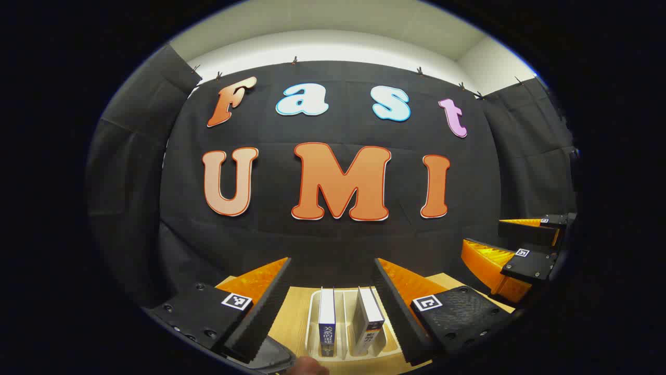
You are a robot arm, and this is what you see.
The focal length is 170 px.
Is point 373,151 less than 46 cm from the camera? No
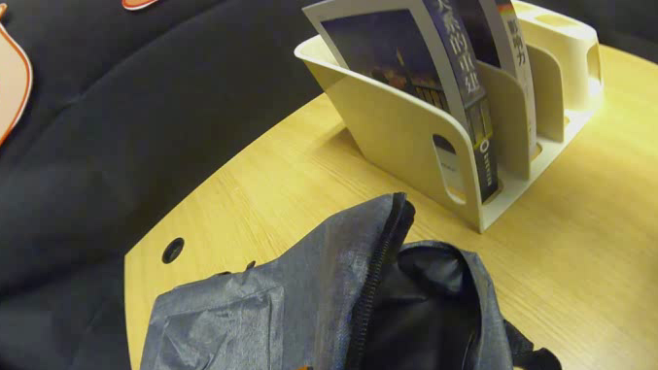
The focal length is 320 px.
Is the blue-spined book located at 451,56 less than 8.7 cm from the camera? No
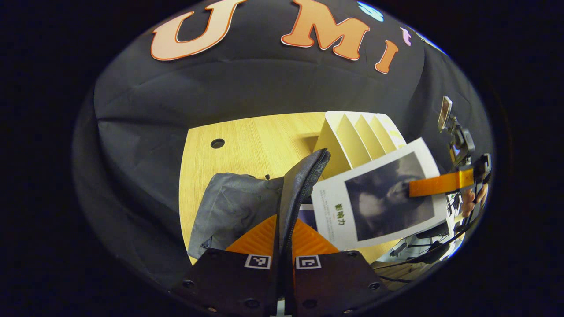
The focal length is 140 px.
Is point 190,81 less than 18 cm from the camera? No
